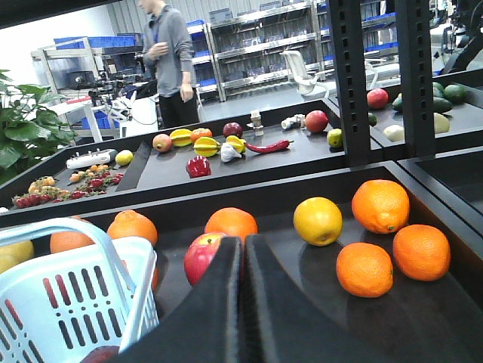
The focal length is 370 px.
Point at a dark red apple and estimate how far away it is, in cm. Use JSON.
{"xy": [232, 128], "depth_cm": 145.6}
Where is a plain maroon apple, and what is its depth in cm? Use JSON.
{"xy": [201, 249], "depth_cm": 58.7}
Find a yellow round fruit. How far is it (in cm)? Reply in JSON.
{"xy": [318, 215], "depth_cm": 63.9}
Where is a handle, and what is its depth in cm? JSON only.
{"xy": [31, 231], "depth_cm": 32.3}
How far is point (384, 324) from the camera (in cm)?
47.6
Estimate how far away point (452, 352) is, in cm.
42.0
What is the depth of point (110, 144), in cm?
162.1
